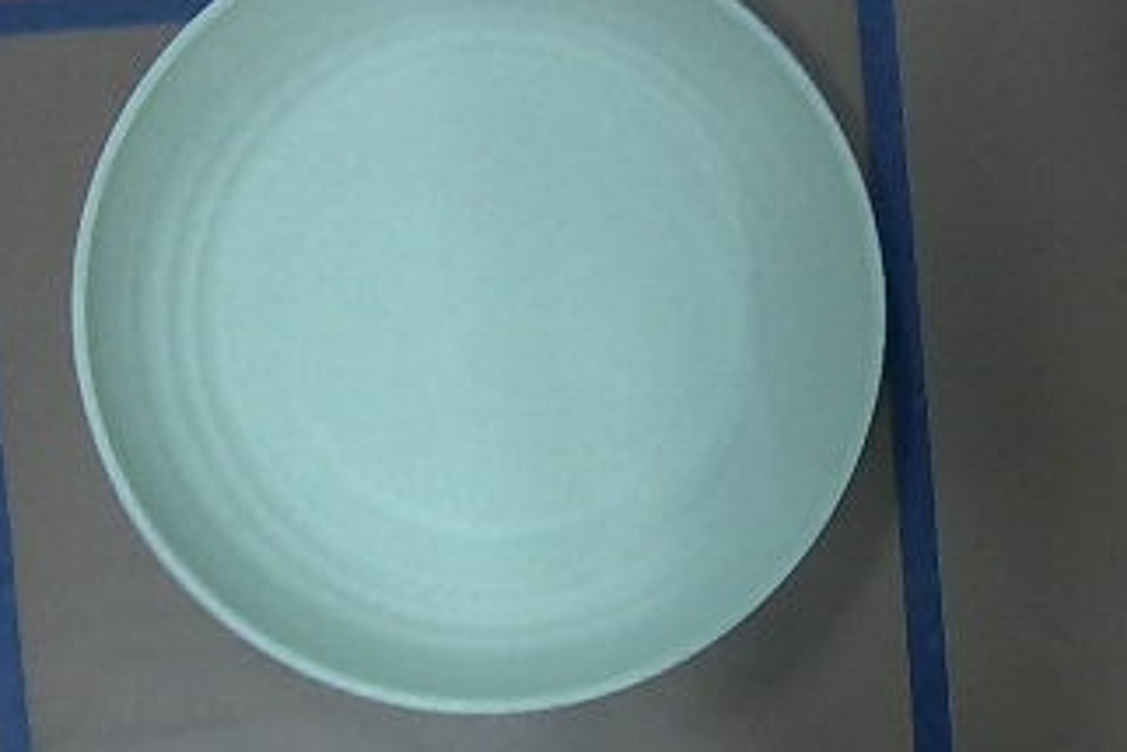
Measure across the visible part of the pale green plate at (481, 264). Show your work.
Physical size ≈ 19.8 cm
Edges: (75, 309), (880, 309)
Apparent size = 880 − 75 = 805 px
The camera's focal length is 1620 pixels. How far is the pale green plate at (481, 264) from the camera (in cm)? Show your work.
Depth = focal length × physical size / apparent size = 1620 × 19.8 / 805 = 39.8 cm
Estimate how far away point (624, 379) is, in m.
0.42
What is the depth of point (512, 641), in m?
0.42
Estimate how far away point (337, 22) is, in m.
0.41
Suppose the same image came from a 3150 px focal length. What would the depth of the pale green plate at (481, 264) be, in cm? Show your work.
Depth = focal length × physical size / apparent size = 3150 × 19.8 / 805 = 77.5 cm
